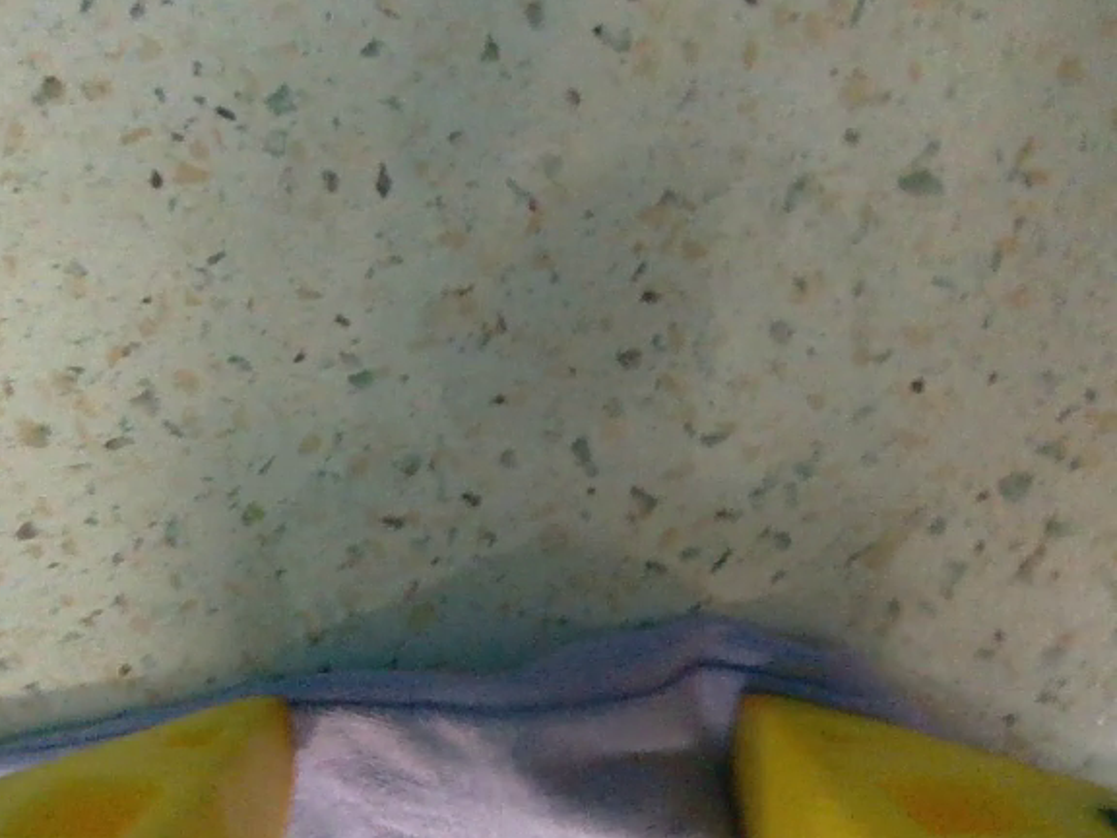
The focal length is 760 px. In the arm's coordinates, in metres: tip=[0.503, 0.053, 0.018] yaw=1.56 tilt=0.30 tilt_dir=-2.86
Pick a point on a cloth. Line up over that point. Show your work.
Cloth: pixel (559, 784)
Spot straight below the gripper: (510, 735)
Offset right in the image ≈ 0.006 m
Offset up in the image ≈ -0.004 m
Image right, in the arm's axes = (cos(yaw), sin(yaw)) = (cos(1.56), sin(1.56)) = (0.011, 1.000)
Image up, in the arm's axes = (-sin(yaw), cos(yaw)) = (-1.000, 0.011)
Move = offset right × image right + offset up × image up = 0.006 × (0.011, 1.000) + (-0.004) × (-1.000, 0.011) = (0.004, 0.006) m
Goal = tip + move = (0.503, 0.053) + (0.004, 0.006) = (0.507, 0.059) m
Length of the move = √(0.004² + 0.006²) = 0.007 m
Lined up to begin with (within 0.02 m)? 0.007 < 0.02, so yes
